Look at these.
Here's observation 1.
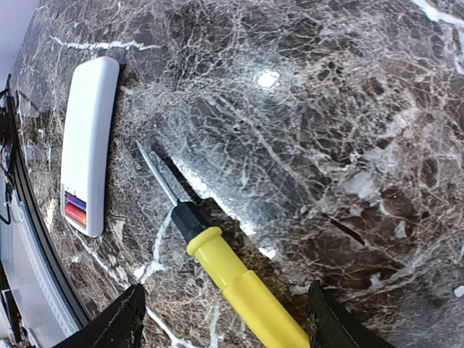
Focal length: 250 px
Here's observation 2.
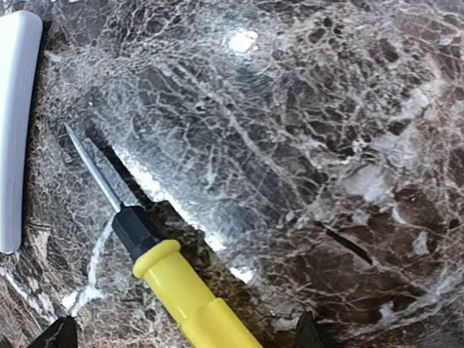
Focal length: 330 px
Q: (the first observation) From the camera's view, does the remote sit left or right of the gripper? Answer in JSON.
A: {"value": "left"}
